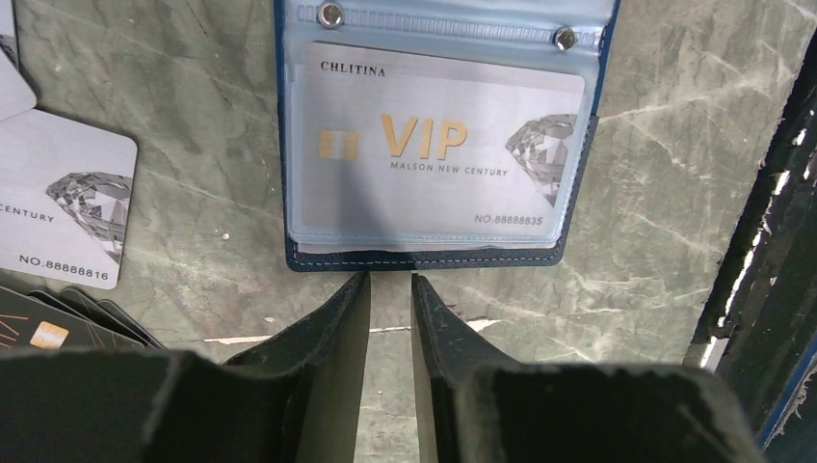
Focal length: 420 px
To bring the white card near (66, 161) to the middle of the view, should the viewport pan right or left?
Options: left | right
left
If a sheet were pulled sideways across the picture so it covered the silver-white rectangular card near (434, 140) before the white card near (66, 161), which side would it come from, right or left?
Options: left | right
right
